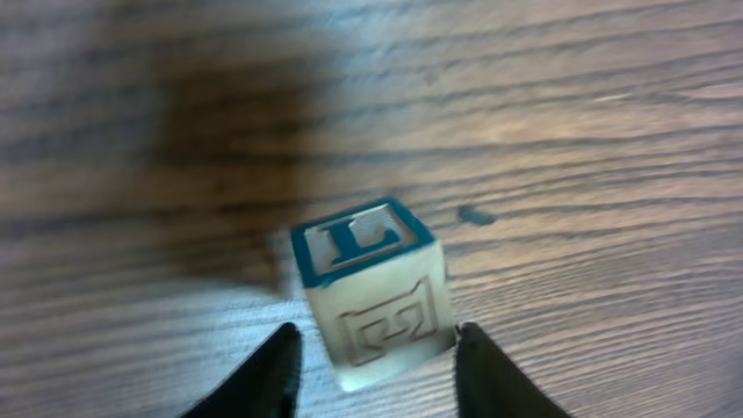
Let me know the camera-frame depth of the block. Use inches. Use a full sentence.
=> Along the camera's viewing axis, the block is 3.2 inches out.
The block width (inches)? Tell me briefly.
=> The block is roughly 1.1 inches across.
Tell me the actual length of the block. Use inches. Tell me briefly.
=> Lengthwise, the block comes in at around 1.6 inches.
